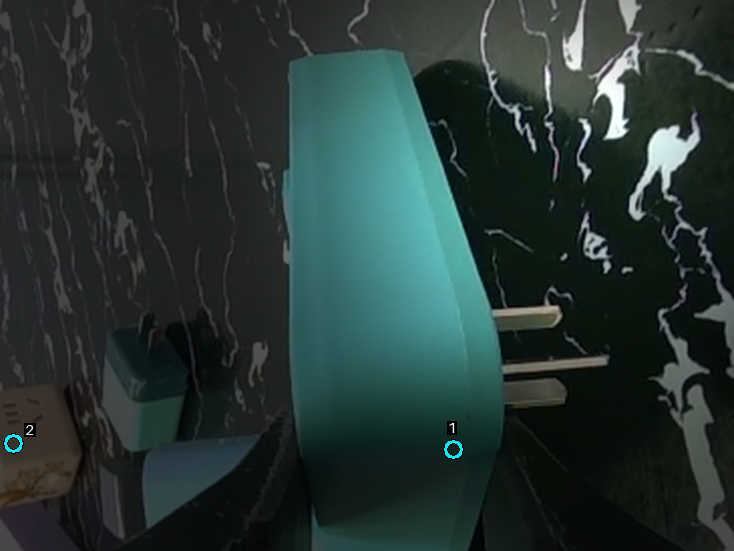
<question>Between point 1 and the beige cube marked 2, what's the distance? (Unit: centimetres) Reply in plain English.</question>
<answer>My estimate is 46 centimetres.</answer>
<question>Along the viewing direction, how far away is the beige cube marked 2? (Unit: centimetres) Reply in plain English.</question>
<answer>50 centimetres from the camera.</answer>
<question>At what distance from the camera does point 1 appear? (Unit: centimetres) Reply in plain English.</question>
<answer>About 12 centimetres.</answer>
